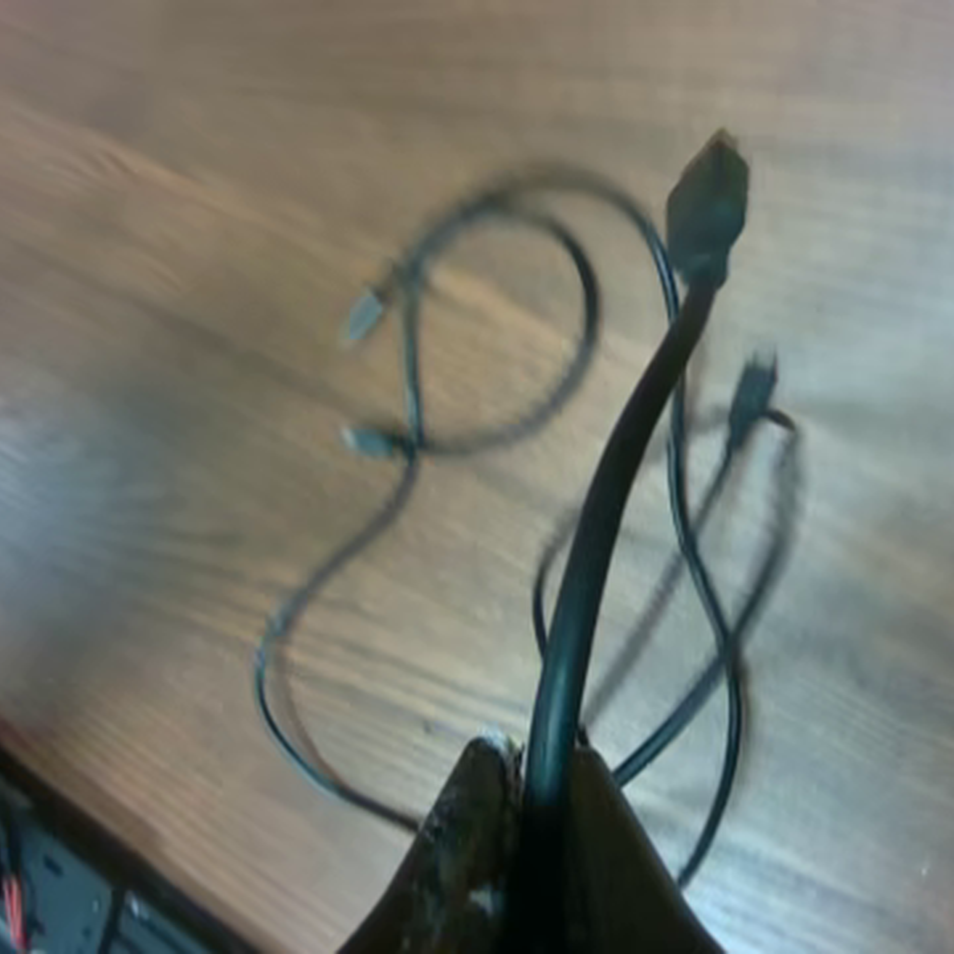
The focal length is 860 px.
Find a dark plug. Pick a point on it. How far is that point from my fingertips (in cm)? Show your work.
Where the fingertips would meet: pixel (552, 787), depth ≈ 9.5 cm
Dark plug: pixel (711, 194), depth ≈ 33.1 cm
Forward = object depth - fingertip depth = 33.1 - 9.5 = 23.6 cm
Right of the fingertips ≈ 6.1 cm
Down from the fingertips ≈ -14.2 cm
Total distance = √(forward² + right² + down²) = √(23.6² + 6.1² + (-14.2)²) = 28.2 cm
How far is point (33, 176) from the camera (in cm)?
48.2
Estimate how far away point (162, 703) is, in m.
0.470
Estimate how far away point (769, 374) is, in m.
0.332
